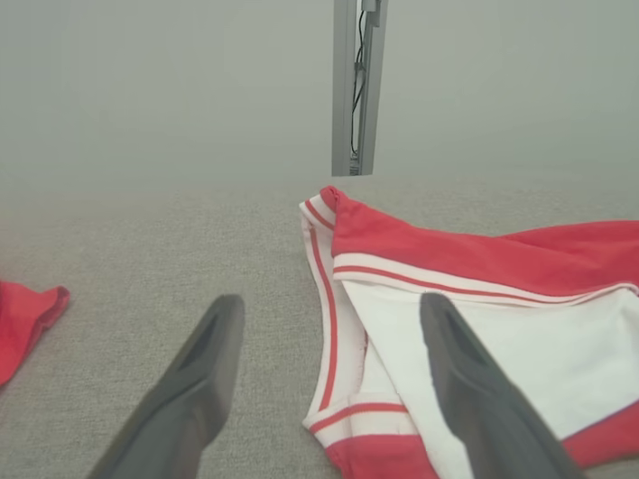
**Question:** Find the depth of point (x=26, y=363).
**Answer:** 219 mm.

**Question:** Distance of point (x=94, y=128) from the lens?
**Answer:** 667 mm.

**Question:** how far point (x=68, y=123) from point (x=94, y=128)
**Answer:** 35 mm.

